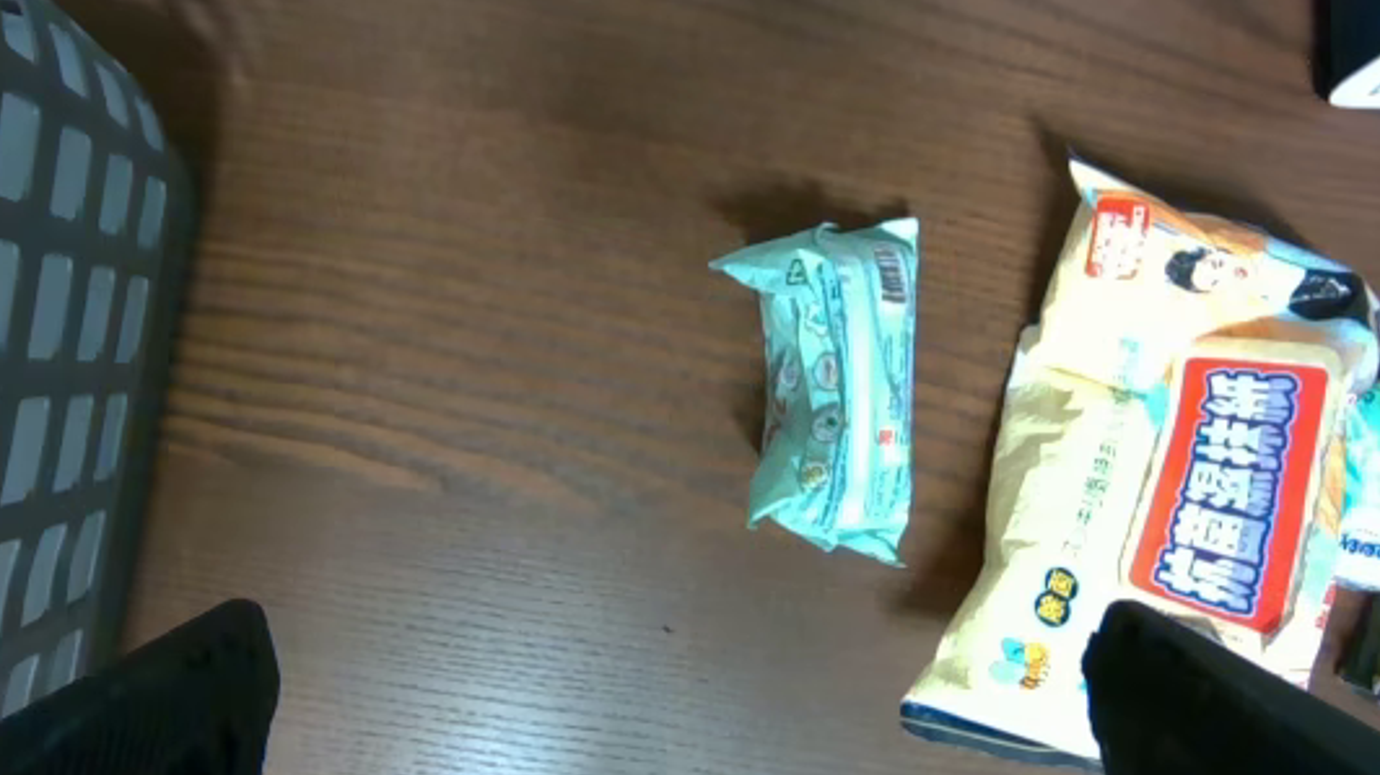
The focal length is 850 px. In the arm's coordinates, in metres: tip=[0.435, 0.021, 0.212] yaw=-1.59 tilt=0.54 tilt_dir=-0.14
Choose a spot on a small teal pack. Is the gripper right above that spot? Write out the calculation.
Small teal pack: pixel (831, 276)
Where the gripper would land: (623, 492)
Error right in the image ≈ 0.067 m
Error up in the image ≈ 0.076 m
Image right, in the arm's axes = (cos(yaw), sin(yaw)) = (cos(-1.59), sin(-1.59)) = (-0.019, -1.000)
Image up, in the arm's axes = (-sin(yaw), cos(yaw)) = (1.000, -0.019)
Move = error right × image right + error up × image up = 0.067 × (-0.019, -1.000) + 0.076 × (1.000, -0.019) = (0.075, -0.068) m
New position = tip + move = (0.435, 0.021) + (0.075, -0.068) = (0.510, -0.047) m
Distance to move = √(0.075² + (-0.068)²) = 0.101 m
Lined up (within 0.02 m)? 0.101 ≥ 0.02, so no
